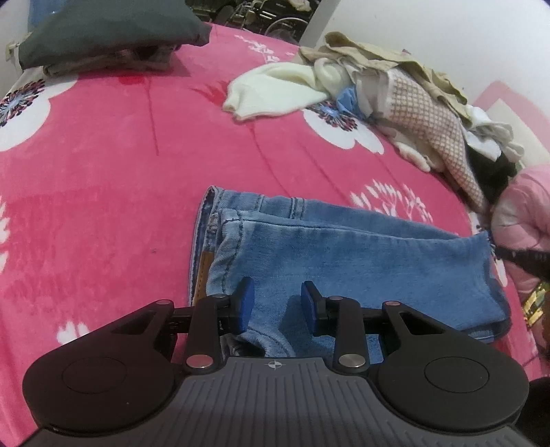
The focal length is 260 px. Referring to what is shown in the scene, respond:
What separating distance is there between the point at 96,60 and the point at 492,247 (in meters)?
0.88

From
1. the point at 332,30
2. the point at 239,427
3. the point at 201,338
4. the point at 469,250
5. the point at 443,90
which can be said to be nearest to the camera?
the point at 239,427

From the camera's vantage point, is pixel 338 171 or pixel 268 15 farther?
pixel 268 15

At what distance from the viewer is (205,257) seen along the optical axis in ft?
0.51

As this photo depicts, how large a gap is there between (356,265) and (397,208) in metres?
0.20

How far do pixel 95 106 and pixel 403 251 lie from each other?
38.1cm

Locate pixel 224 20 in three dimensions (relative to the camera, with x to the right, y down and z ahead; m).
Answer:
(-0.439, -1.790, 1.666)

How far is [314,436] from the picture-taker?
0.127ft

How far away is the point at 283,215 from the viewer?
20.1 centimetres

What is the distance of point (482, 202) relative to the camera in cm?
48.8

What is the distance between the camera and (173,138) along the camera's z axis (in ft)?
0.82

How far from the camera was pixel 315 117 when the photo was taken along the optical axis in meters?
0.41

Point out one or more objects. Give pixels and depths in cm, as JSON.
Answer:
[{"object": "jeans", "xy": [344, 254], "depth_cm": 18.9}, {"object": "folded dark garment", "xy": [110, 34], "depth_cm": 22.7}, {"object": "pink flowered blanket", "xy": [103, 172], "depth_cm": 19.2}]

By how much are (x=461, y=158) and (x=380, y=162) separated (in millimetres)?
251

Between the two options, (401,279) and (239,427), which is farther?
(401,279)

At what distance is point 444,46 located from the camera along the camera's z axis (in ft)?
3.91

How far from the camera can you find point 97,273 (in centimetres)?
14.6

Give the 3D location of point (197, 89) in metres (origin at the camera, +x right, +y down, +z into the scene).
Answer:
(-0.117, -0.204, 0.333)
